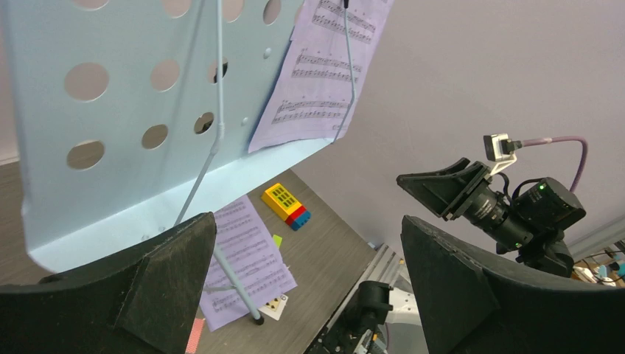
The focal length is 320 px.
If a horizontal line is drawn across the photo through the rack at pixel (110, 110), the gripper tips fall below it.
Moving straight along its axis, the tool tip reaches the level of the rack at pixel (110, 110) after 0.066 meters.
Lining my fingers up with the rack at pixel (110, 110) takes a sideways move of 0.114 meters to the left.
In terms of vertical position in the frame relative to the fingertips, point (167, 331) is further down.
